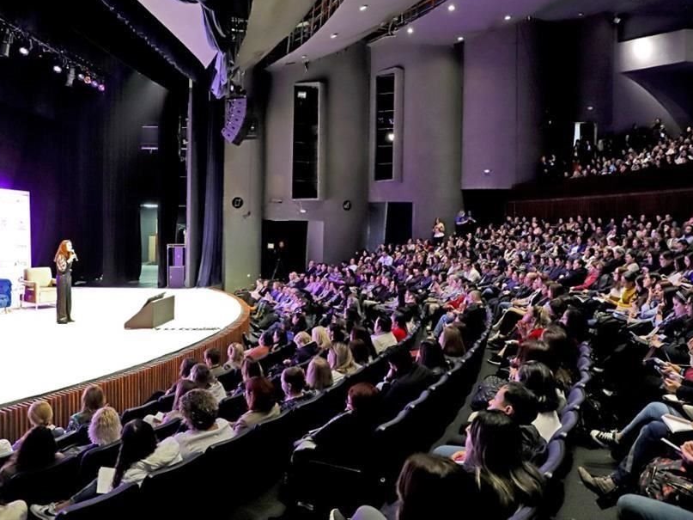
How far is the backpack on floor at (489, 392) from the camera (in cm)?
377.7
